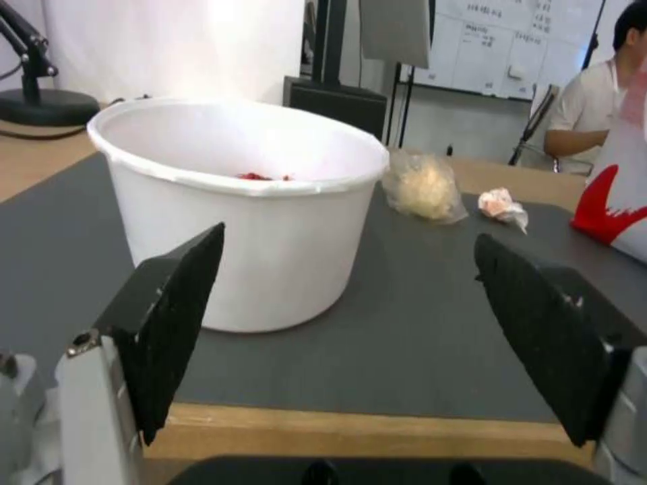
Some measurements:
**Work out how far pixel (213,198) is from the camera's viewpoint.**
177 millimetres or so.

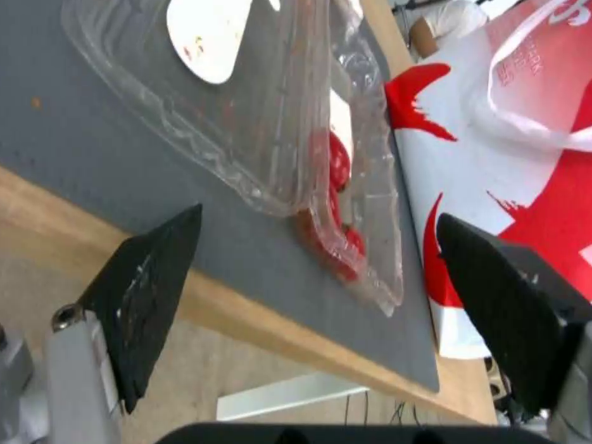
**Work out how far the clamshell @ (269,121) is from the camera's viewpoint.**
181 millimetres or so.

